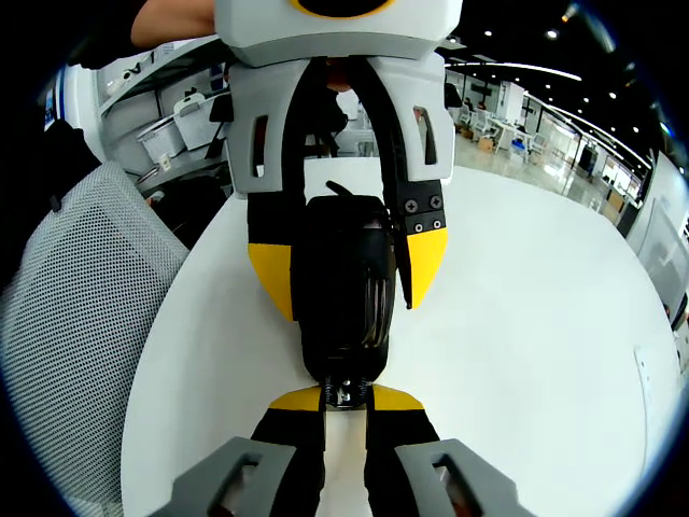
The range from the camera to the tape measure near x=341, y=285 is 8.9 centimeters.
From where the picture was taken, the surface at x=529, y=316 is about 14.8 centimeters away.
The surface at x=453, y=298 appears at a camera distance of 16.4 centimeters.
A string stretched from the surface at x=453, y=298 to the tape measure near x=341, y=285 would measure 11.4 centimeters.
Between the surface at x=320, y=180 and the surface at x=226, y=221, the one lying at greater depth is the surface at x=320, y=180.
Going straight from the surface at x=226, y=221 to the surface at x=170, y=325 covers 15.3 centimeters.
The depth at the surface at x=281, y=183 is 8.8 centimeters.
